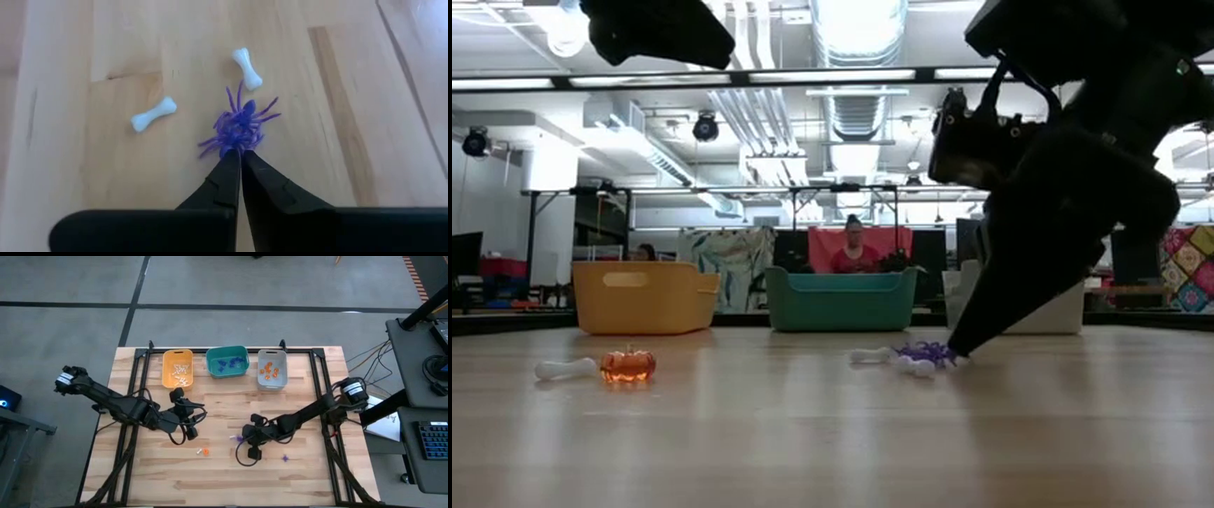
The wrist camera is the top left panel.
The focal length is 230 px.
The purple spider located at (239, 124) sits 0.12 m from the camera.
The estimated distance from point (21, 110) to point (68, 172) is 0.05 m.
The z-distance from the camera to point (440, 177) is 0.11 m.
Looking through the camera, point (21, 110) is about 0.13 m away.
A straight line from point (306, 72) to the purple spider located at (239, 124) would be 0.05 m long.
The camera sees point (98, 78) at a depth of 0.13 m.
From where the picture was taken, point (278, 109) is about 0.12 m away.
Point (98, 78) and point (278, 109) sit about 0.10 m from each other.
